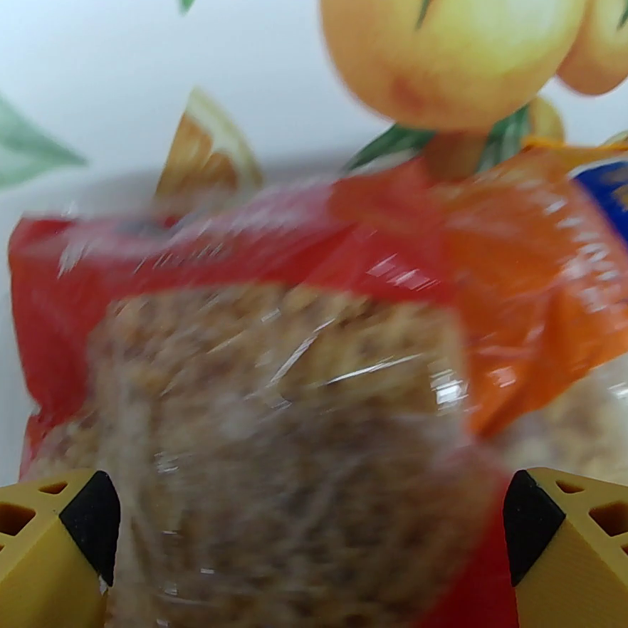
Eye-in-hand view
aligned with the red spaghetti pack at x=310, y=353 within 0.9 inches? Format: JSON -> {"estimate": true}
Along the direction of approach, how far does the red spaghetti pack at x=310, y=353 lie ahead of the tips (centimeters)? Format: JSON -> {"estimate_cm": 4.0}
